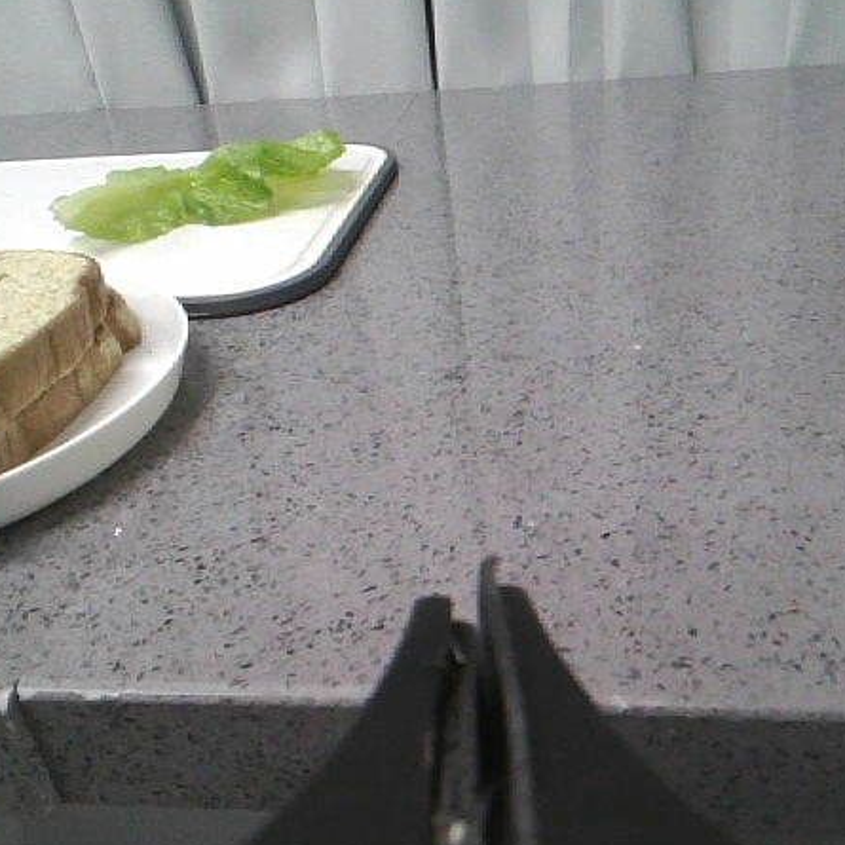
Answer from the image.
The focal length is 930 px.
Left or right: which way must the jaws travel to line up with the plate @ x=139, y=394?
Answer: Left
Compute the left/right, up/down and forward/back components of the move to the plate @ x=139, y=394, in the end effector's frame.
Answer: 101 mm left, 25 mm down, 172 mm forward
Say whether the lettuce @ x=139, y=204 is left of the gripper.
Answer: Yep
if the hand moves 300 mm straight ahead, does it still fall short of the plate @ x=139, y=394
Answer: Nope
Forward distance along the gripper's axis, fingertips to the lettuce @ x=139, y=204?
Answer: 372 mm
